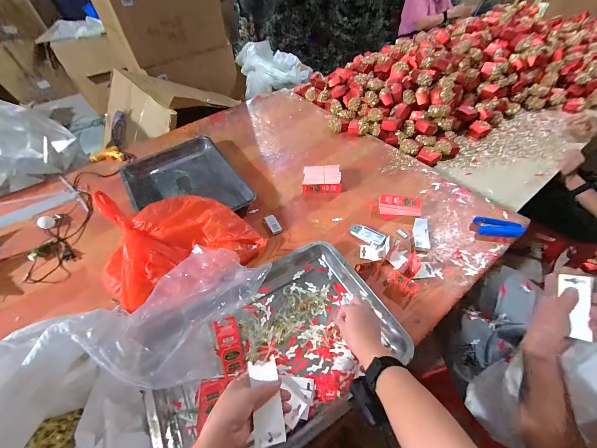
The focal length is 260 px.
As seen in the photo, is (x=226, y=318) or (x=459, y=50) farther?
(x=459, y=50)

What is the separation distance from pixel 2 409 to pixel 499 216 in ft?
3.682

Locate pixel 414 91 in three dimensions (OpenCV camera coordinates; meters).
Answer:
(0.467, -0.533, 1.050)

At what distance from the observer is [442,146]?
970 millimetres

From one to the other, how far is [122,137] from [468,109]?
1.634 metres

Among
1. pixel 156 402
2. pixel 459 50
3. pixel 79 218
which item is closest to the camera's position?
pixel 156 402

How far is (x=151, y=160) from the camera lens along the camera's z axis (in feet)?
3.232

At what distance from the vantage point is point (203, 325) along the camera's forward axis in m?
0.561

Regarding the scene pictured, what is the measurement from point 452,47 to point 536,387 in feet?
4.404

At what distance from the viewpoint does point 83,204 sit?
884 mm

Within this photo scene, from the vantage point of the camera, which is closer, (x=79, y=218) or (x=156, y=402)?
(x=156, y=402)

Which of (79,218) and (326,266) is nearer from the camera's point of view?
(326,266)

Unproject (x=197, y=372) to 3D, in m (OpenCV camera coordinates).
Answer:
(-0.203, 0.299, 0.524)

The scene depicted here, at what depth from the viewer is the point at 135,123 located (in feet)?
4.208

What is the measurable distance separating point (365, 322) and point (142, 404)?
0.438 m

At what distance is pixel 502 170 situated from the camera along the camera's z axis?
3.052 ft

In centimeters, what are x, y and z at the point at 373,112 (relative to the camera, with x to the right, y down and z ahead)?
(31.5, -47.2, 110.1)

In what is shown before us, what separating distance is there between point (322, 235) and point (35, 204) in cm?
97.7

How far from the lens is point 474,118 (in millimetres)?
1075

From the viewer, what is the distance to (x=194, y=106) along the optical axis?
3.765 feet

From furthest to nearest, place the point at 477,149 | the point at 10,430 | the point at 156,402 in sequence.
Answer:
the point at 477,149 > the point at 156,402 > the point at 10,430

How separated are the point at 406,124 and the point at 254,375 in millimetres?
1018

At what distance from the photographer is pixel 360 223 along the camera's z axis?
2.540ft
